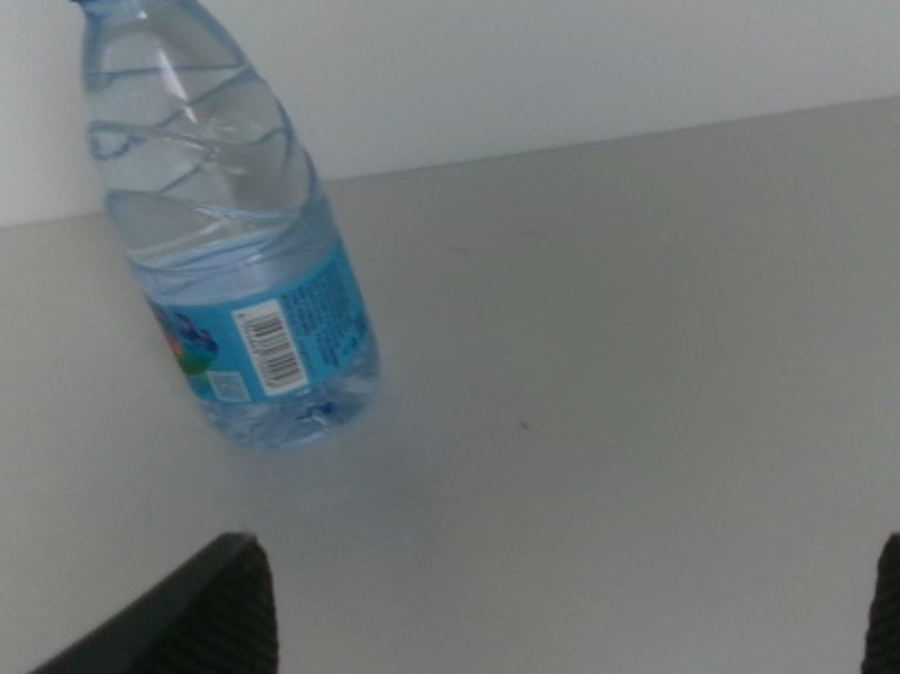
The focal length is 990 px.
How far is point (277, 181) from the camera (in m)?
0.311
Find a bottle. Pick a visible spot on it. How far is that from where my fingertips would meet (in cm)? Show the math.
Where the fingertips would meet: at (567, 608), depth: about 11.9 cm
Bottle: at (216, 196), depth: about 30.1 cm
Forward = object depth - fingertip depth = 30.1 - 11.9 = 18.2 cm
Right of the fingertips: about -9.5 cm
Down from the fingertips: about -7.6 cm
Total distance = sqrt(forward^2 + right^2 + down^2) = sqrt(18.2^2 + (-9.5)^2 + (-7.6)^2) = 21.9 cm
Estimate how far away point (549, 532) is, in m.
0.289
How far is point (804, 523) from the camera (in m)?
0.274
